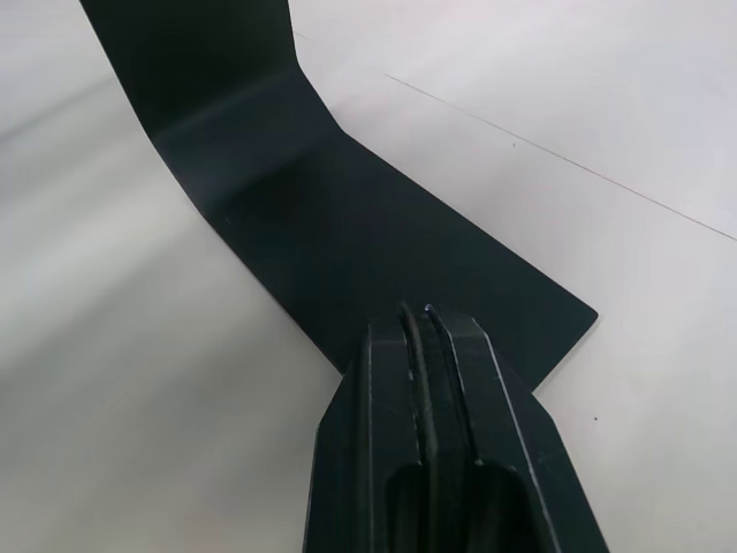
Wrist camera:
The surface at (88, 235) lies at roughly 4.8 in from the camera.
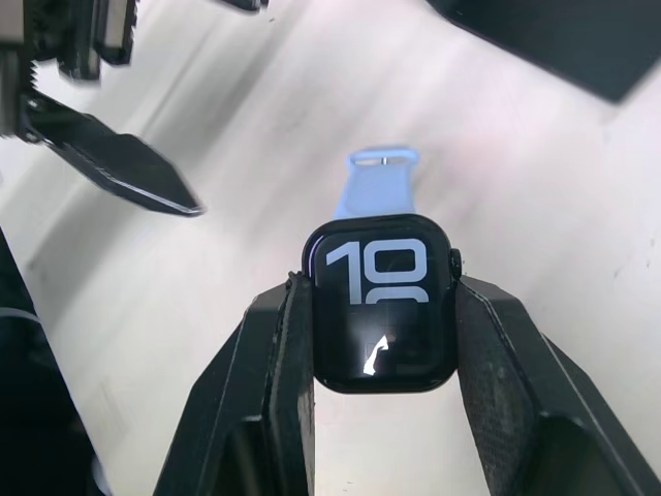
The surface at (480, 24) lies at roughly 7.3 in from the camera.
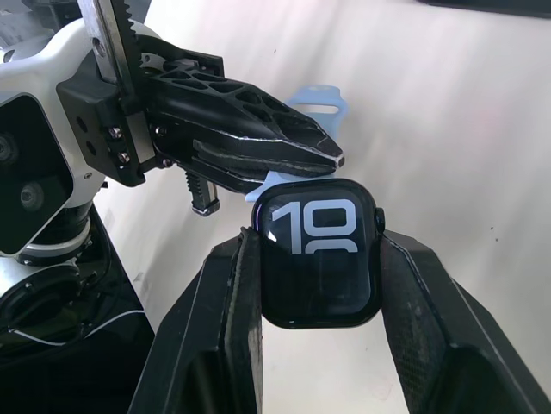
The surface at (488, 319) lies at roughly 2.4 in from the camera.
